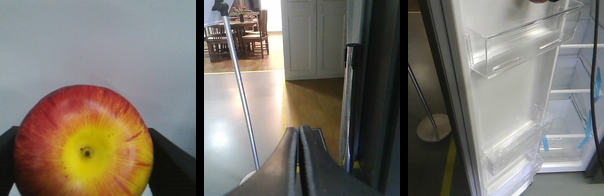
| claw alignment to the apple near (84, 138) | Right: 1 mm; up: 18 mm |
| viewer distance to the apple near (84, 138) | 92 mm |
